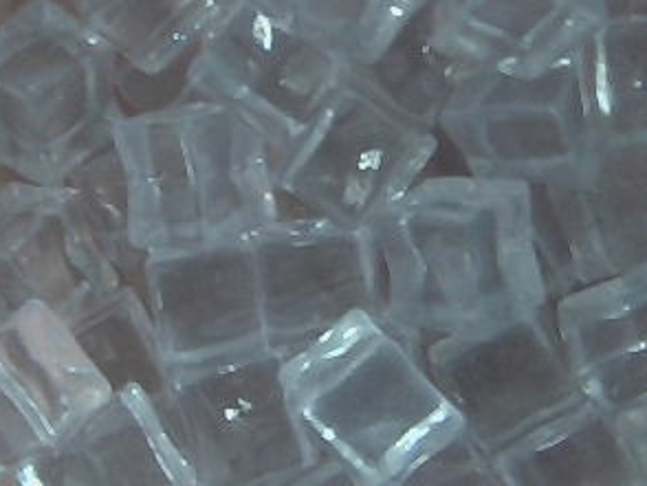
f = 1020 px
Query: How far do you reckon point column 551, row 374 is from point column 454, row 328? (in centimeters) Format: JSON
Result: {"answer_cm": 1.9}
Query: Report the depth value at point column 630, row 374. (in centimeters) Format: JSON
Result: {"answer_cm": 18.1}
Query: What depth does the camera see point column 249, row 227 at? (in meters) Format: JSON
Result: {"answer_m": 0.181}
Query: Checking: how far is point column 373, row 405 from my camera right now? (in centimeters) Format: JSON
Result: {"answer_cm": 17.9}
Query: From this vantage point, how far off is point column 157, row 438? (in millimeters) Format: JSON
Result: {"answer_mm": 184}
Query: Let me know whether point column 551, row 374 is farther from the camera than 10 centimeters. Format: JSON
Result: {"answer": true}
